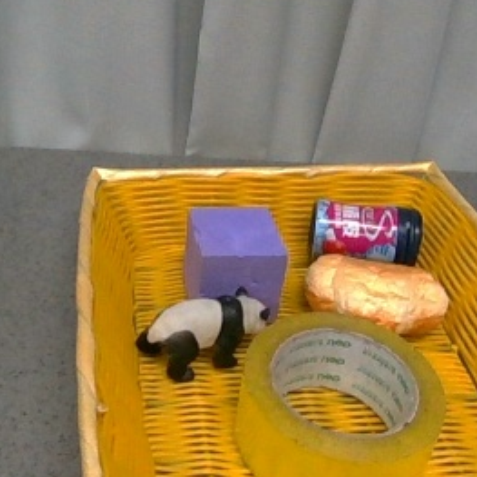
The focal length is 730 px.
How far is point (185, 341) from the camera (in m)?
0.45
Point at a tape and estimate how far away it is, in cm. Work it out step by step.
Position in the image: (341, 476)
Edges: (240, 401), (437, 432)
Apparent size = √((437 - 240)² + (432 - 401)²) = 199 px
True size ≈ 10.4 cm
Depth = focal length · true size / apparent size = 730 · 10.4 / 199 = 38.2 cm
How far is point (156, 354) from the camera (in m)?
0.48
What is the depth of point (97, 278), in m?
0.47
